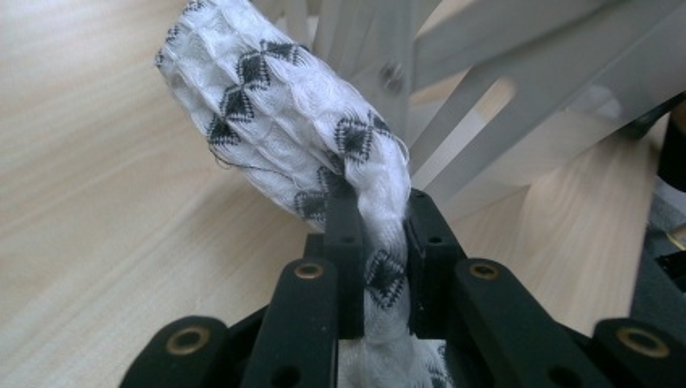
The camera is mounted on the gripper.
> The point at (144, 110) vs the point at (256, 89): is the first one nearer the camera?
no
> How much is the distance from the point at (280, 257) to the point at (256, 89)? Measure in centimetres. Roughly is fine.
10 cm
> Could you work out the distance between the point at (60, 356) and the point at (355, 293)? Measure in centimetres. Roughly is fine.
13 cm
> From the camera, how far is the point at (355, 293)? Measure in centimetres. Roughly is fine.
8 cm
